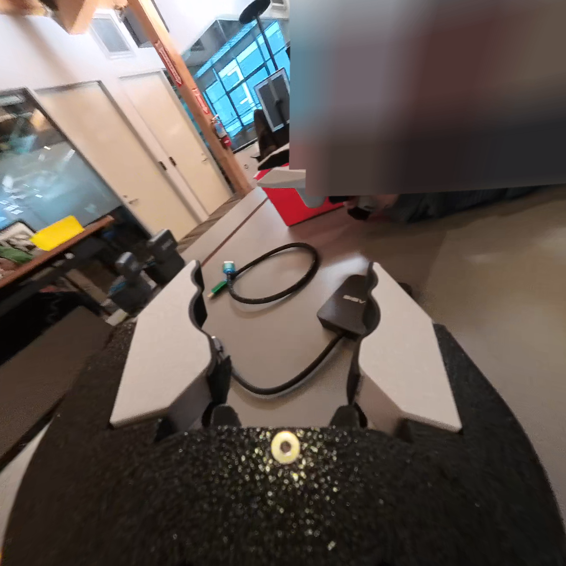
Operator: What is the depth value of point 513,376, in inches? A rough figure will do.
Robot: 5 in
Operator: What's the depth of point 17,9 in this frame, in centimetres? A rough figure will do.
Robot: 271 cm
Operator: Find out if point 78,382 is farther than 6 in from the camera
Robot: no
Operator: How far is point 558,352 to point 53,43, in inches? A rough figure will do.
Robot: 205 in
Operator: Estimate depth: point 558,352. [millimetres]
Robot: 127 mm
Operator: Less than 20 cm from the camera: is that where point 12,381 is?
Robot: no
